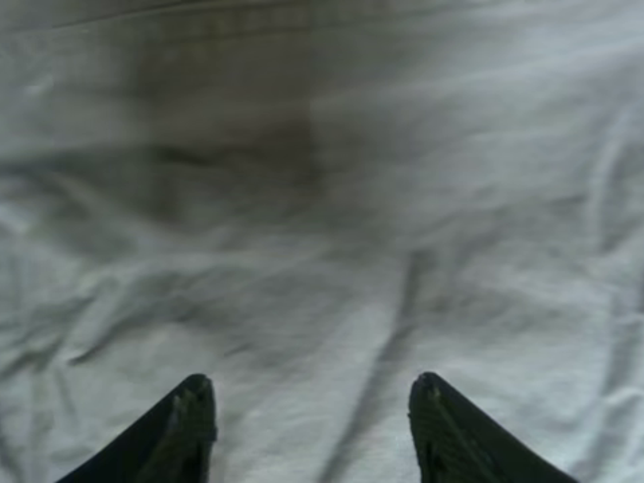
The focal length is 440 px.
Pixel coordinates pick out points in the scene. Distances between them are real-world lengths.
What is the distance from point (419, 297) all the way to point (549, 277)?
0.176 feet

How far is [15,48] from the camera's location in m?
0.130

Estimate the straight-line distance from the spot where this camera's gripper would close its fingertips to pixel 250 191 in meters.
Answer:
0.078

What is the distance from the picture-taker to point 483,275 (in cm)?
16.9

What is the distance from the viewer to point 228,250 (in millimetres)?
152

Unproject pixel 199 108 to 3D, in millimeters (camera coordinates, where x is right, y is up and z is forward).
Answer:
(-40, 44, 142)

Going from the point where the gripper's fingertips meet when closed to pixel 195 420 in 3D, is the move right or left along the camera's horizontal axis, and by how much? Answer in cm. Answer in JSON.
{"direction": "left", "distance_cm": 2.1}

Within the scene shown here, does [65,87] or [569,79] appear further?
[569,79]

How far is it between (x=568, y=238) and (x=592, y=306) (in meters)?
0.032

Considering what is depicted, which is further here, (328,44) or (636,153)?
(636,153)

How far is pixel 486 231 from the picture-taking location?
165mm

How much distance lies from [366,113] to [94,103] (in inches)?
3.50

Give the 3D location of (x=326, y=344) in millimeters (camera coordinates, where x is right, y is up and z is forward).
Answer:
(2, -39, 164)

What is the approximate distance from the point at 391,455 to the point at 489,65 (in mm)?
155

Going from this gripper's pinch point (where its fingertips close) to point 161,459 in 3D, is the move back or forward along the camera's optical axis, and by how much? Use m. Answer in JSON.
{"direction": "back", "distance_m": 0.031}

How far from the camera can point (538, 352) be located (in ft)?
0.588

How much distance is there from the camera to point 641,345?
0.610 feet

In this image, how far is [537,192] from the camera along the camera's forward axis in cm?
16.5

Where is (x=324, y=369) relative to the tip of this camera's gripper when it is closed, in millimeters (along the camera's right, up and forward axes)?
(4, -15, 71)

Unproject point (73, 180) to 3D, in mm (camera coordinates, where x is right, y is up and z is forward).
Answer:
(-81, 20, 140)

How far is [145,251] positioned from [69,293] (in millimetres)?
30

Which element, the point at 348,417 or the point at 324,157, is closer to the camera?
the point at 324,157

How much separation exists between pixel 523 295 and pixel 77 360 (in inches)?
6.65

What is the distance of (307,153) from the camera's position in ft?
0.491

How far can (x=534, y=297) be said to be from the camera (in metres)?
0.174
